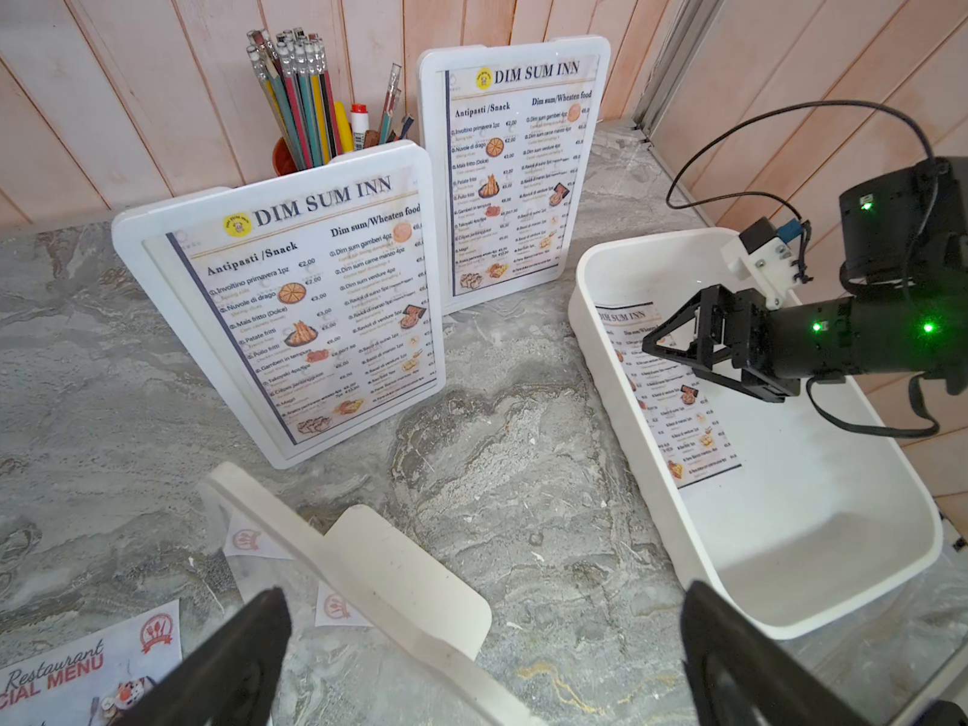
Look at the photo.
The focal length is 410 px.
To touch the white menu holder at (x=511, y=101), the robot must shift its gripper 2 centimeters right, 12 centimeters up and 31 centimeters forward.
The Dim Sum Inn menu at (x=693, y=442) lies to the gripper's right.
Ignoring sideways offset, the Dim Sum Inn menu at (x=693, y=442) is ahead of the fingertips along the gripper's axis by 28 centimeters.
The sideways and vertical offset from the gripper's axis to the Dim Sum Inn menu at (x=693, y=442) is 22 centimeters right and 16 centimeters down.
